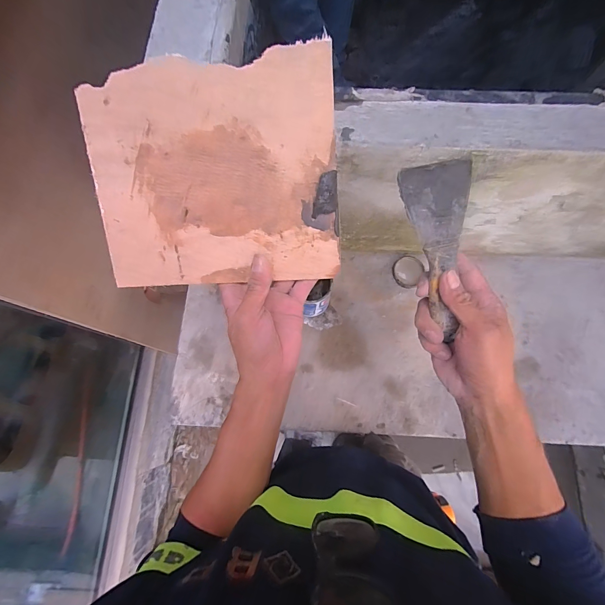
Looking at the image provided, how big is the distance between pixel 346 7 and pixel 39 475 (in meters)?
2.343

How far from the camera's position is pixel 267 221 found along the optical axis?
0.328 meters

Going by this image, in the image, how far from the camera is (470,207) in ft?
2.216

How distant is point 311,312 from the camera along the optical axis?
2.669 feet

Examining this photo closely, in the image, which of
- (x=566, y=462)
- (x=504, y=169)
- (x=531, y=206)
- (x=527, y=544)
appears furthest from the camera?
(x=566, y=462)

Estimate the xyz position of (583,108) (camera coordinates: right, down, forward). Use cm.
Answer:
(48.4, -33.3, 55.2)

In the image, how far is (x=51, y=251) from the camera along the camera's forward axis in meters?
0.711

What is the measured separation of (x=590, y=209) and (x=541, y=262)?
0.236m

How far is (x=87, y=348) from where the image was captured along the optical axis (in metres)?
1.551

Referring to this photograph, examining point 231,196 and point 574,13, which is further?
point 574,13

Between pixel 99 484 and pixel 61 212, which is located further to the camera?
pixel 99 484

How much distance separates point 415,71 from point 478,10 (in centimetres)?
34.7

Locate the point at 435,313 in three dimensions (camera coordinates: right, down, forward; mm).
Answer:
(137, 11, 333)

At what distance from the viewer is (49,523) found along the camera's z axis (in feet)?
5.009

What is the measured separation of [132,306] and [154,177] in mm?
847

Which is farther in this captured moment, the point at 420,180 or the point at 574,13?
the point at 574,13

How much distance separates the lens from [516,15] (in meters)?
1.599

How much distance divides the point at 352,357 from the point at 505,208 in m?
0.477

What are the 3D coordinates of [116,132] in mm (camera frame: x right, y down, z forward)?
(-174, -160, 301)

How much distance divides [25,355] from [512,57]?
250.0 centimetres

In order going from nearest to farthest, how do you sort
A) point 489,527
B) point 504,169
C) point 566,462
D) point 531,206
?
point 489,527 → point 504,169 → point 531,206 → point 566,462

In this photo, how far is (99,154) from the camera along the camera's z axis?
0.306 meters

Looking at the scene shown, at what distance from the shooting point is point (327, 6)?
1074 millimetres
